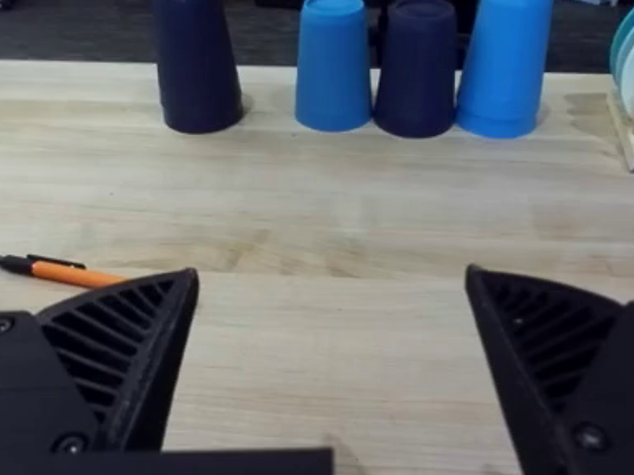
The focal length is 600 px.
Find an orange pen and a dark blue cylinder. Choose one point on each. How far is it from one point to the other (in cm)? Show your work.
Orange pen: pixel (51, 268), depth ≈ 39.7 cm
Dark blue cylinder: pixel (194, 50), depth ≈ 49.7 cm
Offset in the image plane ≈ 18.8 cm
Depth offset = 49.7 − 39.7 = 10.0 cm
Straight-line distance = √(offset in the image plane² + depth offset²) = √(18.8² + 10.0²) = 21.3 cm
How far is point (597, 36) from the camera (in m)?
2.79
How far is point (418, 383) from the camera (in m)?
0.34
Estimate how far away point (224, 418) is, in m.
0.32
